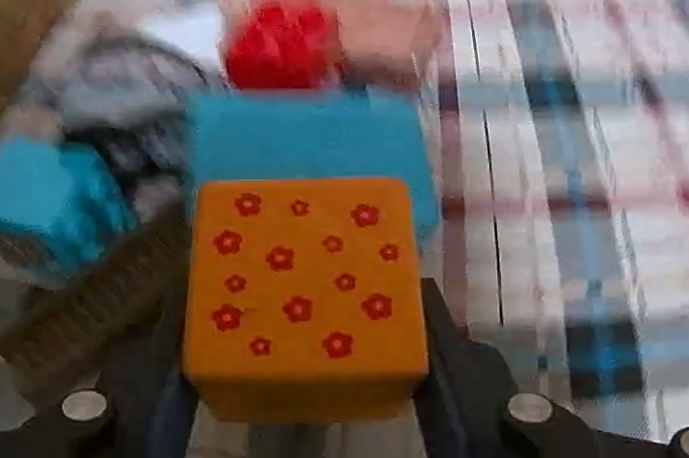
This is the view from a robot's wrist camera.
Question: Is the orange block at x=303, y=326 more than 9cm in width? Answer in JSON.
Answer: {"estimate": false}

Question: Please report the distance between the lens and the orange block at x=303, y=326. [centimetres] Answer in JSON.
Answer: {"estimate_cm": 9.0}

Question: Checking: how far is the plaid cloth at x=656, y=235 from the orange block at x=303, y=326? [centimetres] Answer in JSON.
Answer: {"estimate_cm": 12.8}

